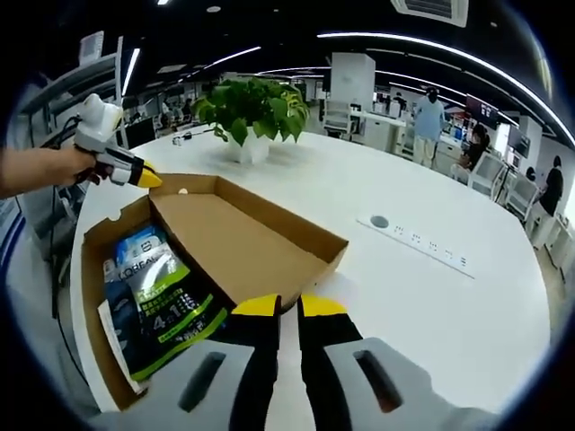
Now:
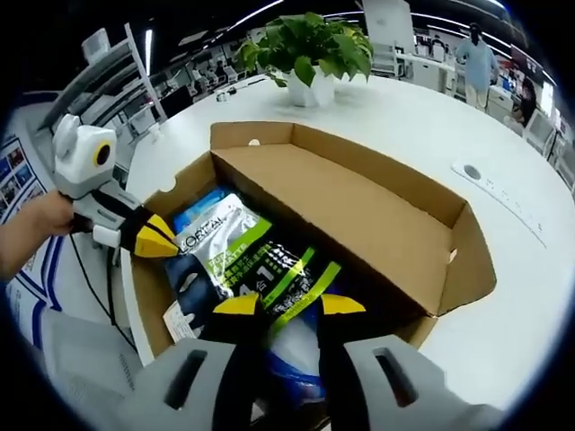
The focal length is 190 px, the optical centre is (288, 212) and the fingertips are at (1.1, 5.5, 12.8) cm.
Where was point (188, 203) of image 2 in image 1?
[127, 233]
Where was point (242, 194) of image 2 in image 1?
[168, 236]
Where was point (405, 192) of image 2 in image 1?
[294, 237]
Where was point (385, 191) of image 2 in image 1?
[278, 236]
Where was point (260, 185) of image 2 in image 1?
[175, 235]
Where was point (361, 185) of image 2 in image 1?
[257, 231]
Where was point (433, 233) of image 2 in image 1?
[304, 268]
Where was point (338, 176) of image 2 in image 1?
[240, 224]
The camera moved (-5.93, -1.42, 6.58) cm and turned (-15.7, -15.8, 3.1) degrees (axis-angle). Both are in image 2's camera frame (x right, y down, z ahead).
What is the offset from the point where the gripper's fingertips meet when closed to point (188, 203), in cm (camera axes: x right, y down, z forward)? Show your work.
Same point in image 1: (127, 233)
Lens distortion: too large to triangulate
Depth: about 24.7 cm
Right of the camera: about -14.5 cm
Down from the camera: about -1.3 cm
From the fingertips = (right, down, depth) - fingertips = (-14.5, -1.3, 24.7) - (1.1, 5.5, 12.8) = (-15.6, -6.8, 11.9) cm
Would the fingertips close on that exact spot? no
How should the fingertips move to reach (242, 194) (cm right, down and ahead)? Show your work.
Same point in image 1: (168, 236)
Lens distortion: too large to triangulate
Depth: about 22.1 cm
Right of the camera = (x - centre x) * depth / focal length = (242 - 288) * 22.1 / 190 = -5.4 cm
Down from the camera = (y - centre y) * depth / focal length = (194 - 212) * 22.1 / 190 = -2.1 cm
From the fingertips = (right, down, depth) - fingertips = (-5.4, -2.1, 22.1) - (1.1, 5.5, 12.8) = (-6.5, -7.6, 9.3) cm
Would the fingertips close on that exact spot? no
